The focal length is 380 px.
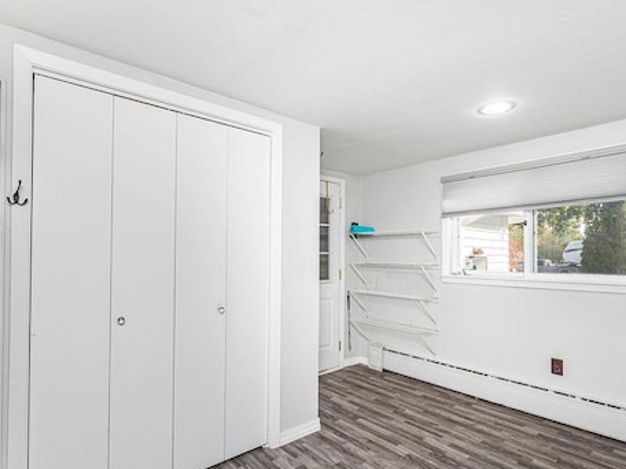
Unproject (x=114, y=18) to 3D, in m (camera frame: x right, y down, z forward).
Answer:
(-0.83, -0.90, 1.64)

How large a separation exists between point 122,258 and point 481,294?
299 centimetres

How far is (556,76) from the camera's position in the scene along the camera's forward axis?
2.07 meters

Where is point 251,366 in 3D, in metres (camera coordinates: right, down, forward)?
(-0.41, 0.89, 2.51)

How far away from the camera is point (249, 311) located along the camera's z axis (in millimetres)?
2513

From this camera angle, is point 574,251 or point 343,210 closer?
point 574,251

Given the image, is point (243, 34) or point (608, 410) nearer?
point (243, 34)

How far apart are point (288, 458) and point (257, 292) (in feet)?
3.59

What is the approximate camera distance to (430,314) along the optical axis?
12.7 ft

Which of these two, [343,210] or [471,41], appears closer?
[471,41]

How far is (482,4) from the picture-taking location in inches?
59.1

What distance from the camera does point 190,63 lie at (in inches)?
79.2

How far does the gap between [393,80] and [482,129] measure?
1193 millimetres

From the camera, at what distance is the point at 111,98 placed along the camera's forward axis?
1989 millimetres

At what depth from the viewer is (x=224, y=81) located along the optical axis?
2.21 meters

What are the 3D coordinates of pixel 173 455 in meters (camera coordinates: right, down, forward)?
(-0.79, 1.27, 2.12)

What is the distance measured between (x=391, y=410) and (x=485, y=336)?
110 cm

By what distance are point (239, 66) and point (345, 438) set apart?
98.9 inches

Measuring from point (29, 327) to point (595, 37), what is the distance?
281 centimetres

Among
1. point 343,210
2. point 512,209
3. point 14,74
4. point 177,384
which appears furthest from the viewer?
point 343,210

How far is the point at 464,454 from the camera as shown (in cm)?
246

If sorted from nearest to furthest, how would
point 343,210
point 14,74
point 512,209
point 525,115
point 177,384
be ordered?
point 14,74 < point 177,384 < point 525,115 < point 512,209 < point 343,210

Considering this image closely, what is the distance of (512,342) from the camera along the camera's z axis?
3252 millimetres
